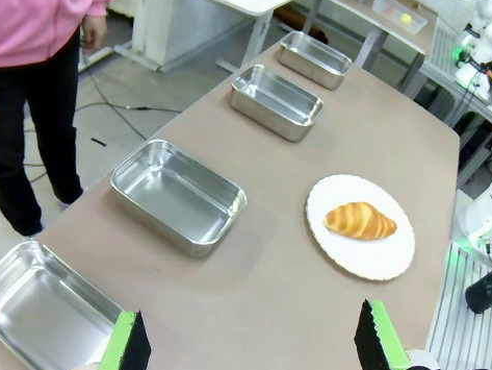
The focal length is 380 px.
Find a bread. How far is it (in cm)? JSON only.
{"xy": [361, 219], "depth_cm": 61.1}
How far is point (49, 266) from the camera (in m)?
0.459
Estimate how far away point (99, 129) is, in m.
1.849
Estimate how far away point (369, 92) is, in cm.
95.8
